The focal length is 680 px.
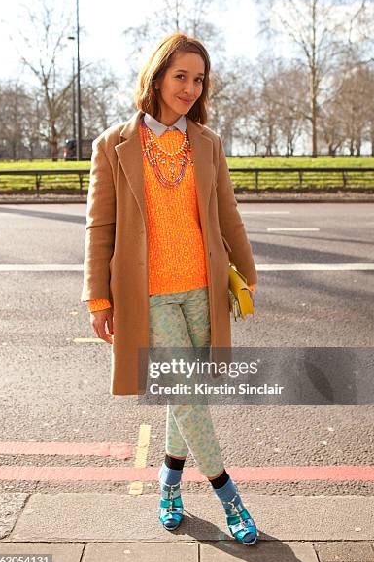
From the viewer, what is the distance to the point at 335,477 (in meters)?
3.20

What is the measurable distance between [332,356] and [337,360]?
0.09m

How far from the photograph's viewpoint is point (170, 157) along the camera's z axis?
8.18ft

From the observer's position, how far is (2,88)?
74782 mm

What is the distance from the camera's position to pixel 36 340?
17.9 feet

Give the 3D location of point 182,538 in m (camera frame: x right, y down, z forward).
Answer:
(-0.02, 0.98, 2.61)

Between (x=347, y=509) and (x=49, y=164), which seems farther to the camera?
(x=49, y=164)

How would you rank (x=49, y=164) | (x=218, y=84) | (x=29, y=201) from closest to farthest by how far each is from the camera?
1. (x=29, y=201)
2. (x=49, y=164)
3. (x=218, y=84)

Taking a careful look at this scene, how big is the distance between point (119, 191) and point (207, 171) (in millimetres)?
333

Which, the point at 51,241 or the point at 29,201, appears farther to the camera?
the point at 29,201

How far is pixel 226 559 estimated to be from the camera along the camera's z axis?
245 cm

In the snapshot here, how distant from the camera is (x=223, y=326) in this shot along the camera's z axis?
8.46 ft

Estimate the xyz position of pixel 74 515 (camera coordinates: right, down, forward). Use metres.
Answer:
(-0.45, 0.94, 2.75)

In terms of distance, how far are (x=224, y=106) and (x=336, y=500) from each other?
55.7 metres

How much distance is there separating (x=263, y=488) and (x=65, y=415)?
54.7 inches

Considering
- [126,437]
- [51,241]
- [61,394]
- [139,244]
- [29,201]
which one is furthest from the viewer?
[29,201]

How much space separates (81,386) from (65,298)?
2.44 m

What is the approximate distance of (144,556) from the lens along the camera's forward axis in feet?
8.08

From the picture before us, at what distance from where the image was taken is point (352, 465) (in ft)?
11.0

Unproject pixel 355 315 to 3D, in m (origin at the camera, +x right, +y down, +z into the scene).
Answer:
(1.50, 0.31, 6.10)

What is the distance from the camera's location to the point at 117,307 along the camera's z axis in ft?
8.12

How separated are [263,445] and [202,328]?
125cm
